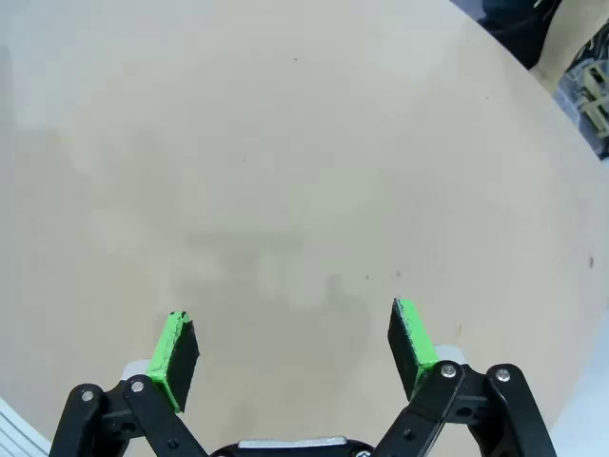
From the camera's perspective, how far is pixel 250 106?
0.871 feet

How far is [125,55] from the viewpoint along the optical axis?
0.252m

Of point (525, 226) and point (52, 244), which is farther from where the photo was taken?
point (525, 226)

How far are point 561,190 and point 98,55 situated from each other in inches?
20.08

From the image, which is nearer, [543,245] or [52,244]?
[52,244]

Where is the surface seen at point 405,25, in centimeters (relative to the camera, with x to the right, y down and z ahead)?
(10.6, -22.1, 30.6)

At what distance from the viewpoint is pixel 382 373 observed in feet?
0.863

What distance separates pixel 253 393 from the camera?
9.57 inches

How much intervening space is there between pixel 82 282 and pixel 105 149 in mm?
107

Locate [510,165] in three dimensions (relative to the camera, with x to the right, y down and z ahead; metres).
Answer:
(0.213, -0.073, 0.309)

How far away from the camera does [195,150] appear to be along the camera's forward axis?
25.4 cm

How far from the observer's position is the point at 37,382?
0.209 meters

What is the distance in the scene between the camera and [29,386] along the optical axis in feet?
0.679

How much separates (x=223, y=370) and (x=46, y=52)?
1.131 feet

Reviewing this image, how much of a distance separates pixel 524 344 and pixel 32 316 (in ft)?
1.509

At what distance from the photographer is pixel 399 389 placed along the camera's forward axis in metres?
0.264

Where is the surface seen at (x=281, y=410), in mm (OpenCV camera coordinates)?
(-19, 137, 246)

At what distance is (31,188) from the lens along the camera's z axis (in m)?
0.225

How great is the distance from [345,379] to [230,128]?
0.220m

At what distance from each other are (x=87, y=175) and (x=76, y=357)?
5.76 inches
